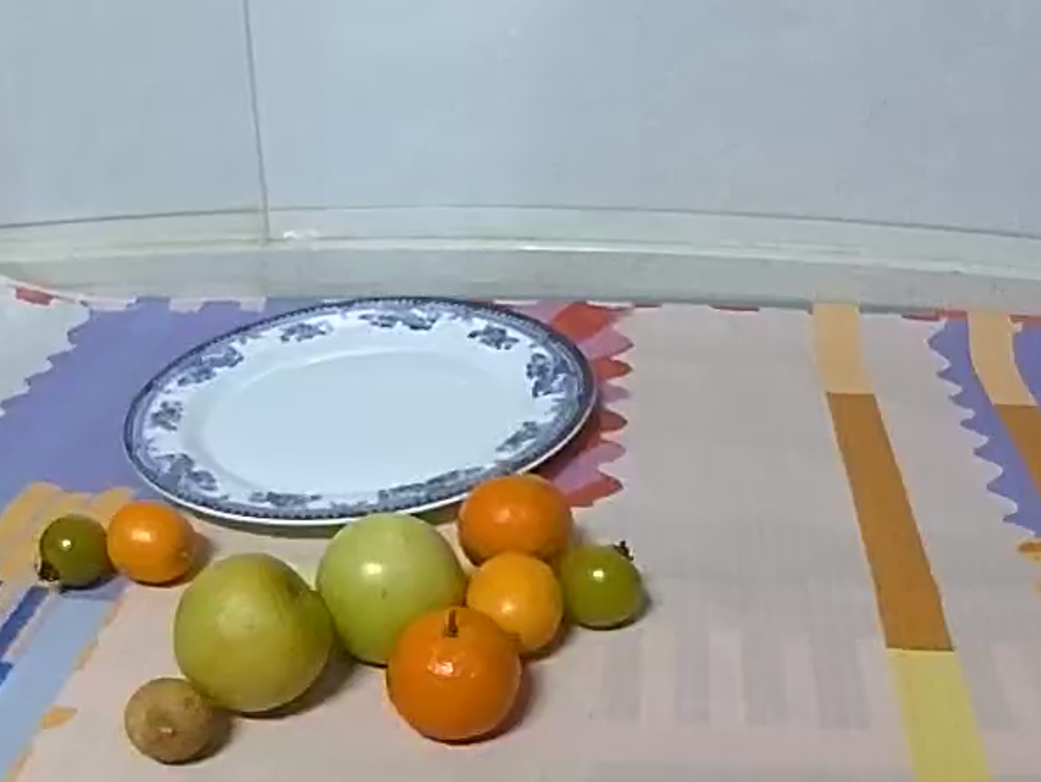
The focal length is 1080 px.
Identify whichever of the blue-and-white plate at (390, 401) and the smaller orange at (508, 512) lies farther from the camera. The blue-and-white plate is more distant.
Report the depth value at the green apple at (390, 568). (Unit: centimetres) 33.9 cm from the camera.
So how far away from us is the larger orange at (448, 672) in this picture? (Unit: centimetres) I'd estimate 31.2 cm.
gripper aperture needed for the larger orange at (448, 672)? (Unit: centimetres) Probably around 4.0 cm.
